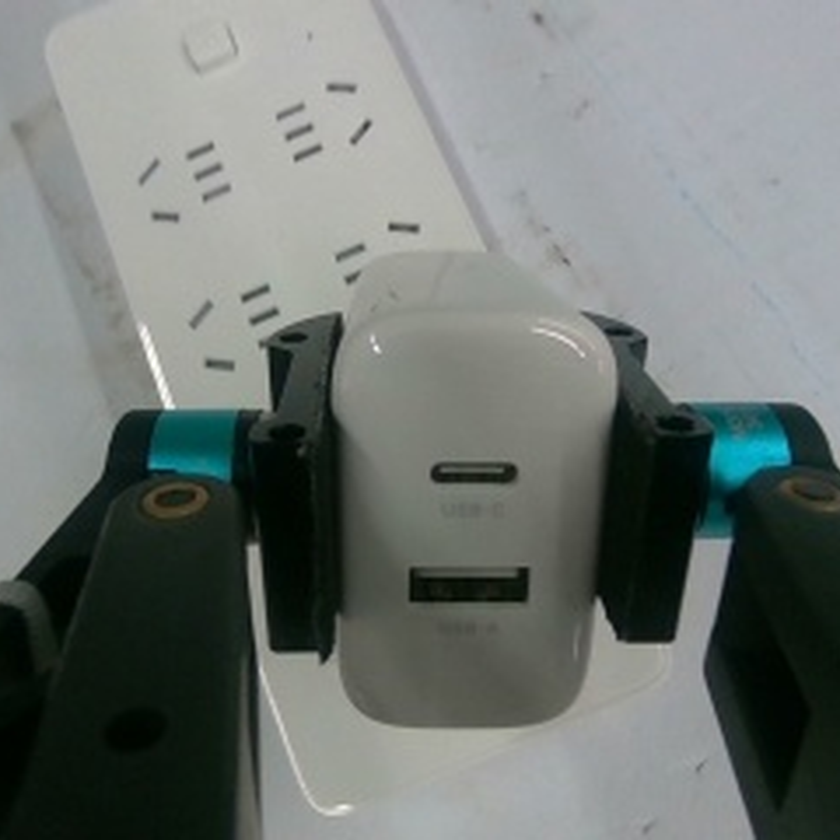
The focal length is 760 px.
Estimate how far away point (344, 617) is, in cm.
9.5
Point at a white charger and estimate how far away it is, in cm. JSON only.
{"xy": [474, 376], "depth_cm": 8.3}
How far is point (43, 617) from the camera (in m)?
0.071
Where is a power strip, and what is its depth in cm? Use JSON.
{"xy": [267, 169], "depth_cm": 19.1}
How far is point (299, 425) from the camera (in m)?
0.083
